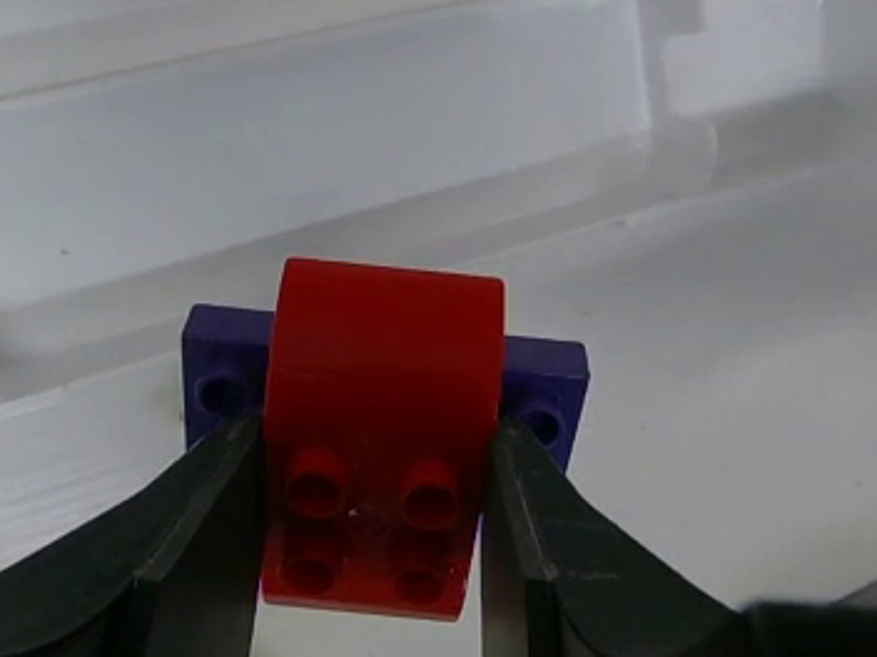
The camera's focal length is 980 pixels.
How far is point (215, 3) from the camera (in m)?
0.305
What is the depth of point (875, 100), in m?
0.388
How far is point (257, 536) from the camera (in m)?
0.139
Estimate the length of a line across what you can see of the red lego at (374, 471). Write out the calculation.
Physical size: about 5.2 cm
Opposite edges: (360, 608), (395, 269)
Size in the image = sqrt((395 - 360)^2 + (608 - 269)^2) = 341 px
